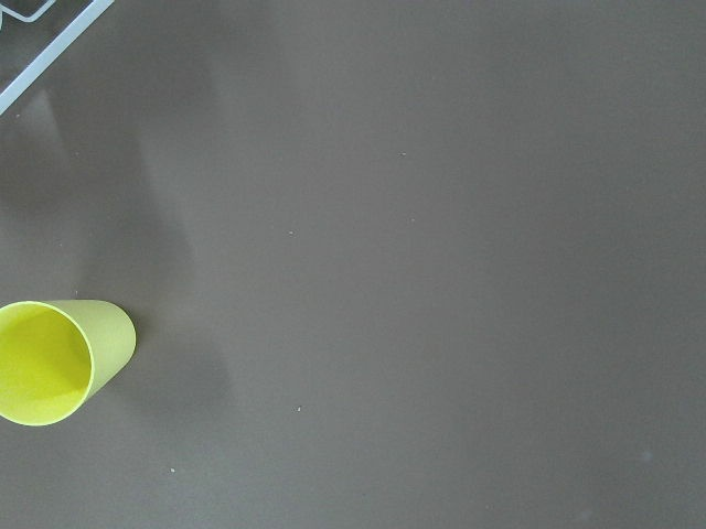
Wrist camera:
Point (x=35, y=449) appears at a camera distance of 40 cm.
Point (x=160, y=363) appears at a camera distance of 39 cm.
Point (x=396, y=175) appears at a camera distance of 38 cm.
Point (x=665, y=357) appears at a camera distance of 38 cm.
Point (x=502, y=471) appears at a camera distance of 39 cm.
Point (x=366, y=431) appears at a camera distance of 39 cm.
